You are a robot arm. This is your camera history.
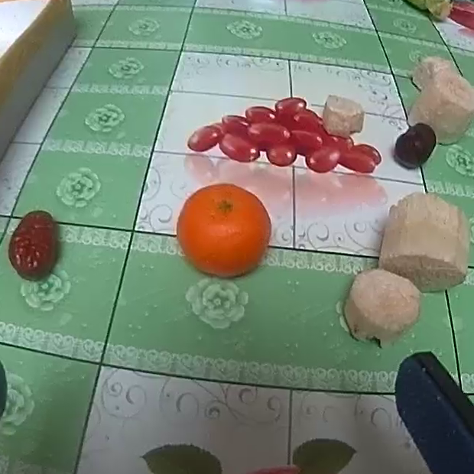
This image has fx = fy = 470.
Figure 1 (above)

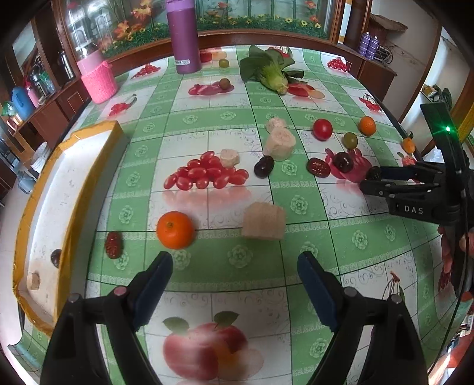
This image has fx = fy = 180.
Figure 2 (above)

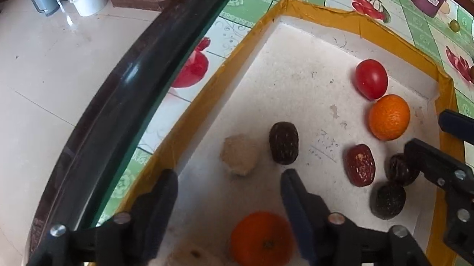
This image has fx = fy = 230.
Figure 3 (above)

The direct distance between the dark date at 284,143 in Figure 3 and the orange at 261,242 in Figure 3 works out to six centimetres.
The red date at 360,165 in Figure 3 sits thirteen centimetres from the camera.
